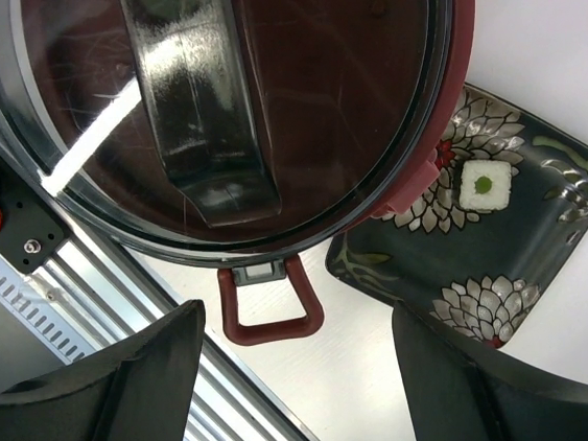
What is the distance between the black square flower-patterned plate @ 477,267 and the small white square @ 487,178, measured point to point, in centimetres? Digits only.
8.6
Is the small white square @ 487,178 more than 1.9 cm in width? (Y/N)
Y
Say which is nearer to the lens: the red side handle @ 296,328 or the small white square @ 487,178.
red side handle
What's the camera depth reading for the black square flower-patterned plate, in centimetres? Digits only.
37.7
